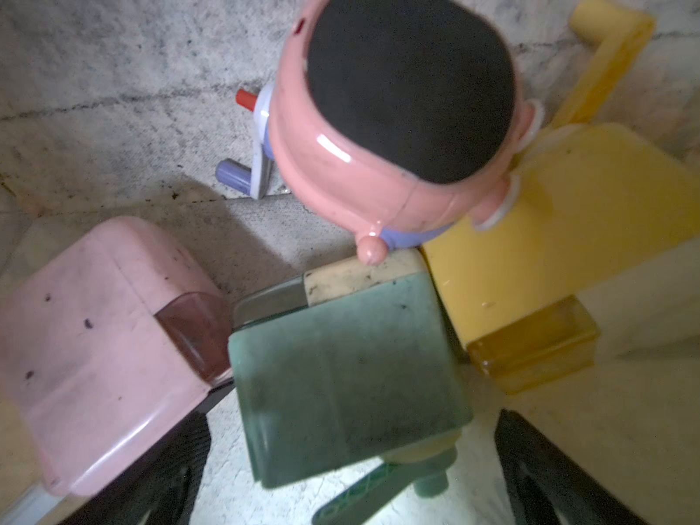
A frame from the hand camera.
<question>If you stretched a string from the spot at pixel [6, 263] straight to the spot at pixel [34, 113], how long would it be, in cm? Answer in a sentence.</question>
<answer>The spot at pixel [6, 263] and the spot at pixel [34, 113] are 7.0 cm apart.</answer>
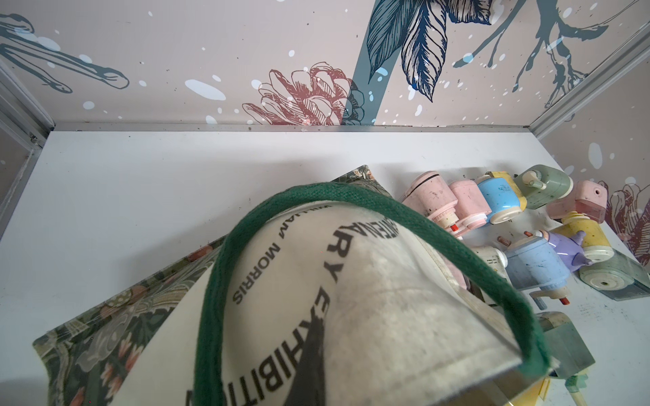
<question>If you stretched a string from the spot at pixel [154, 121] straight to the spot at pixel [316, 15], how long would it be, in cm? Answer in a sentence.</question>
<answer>The spot at pixel [154, 121] and the spot at pixel [316, 15] are 34.9 cm apart.</answer>
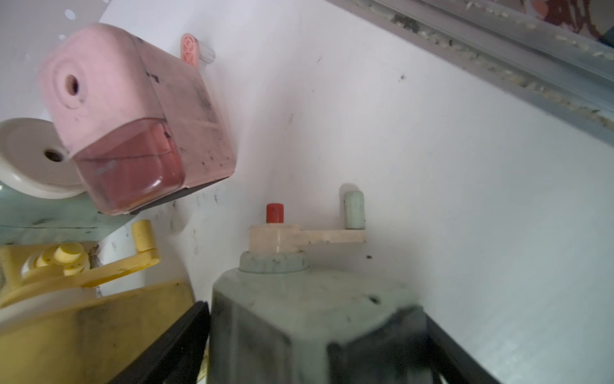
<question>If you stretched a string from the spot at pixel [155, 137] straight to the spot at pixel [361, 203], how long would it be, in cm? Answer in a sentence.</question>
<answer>The spot at pixel [155, 137] and the spot at pixel [361, 203] are 11.2 cm apart.</answer>
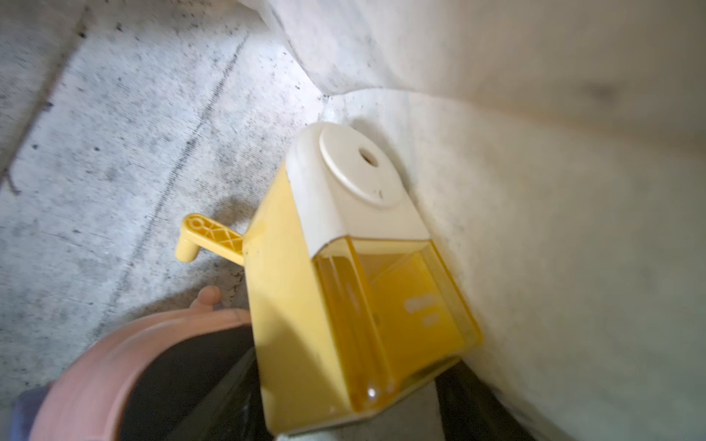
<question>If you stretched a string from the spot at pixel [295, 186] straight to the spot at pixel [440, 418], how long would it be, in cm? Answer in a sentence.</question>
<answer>The spot at pixel [295, 186] and the spot at pixel [440, 418] are 9.2 cm apart.</answer>
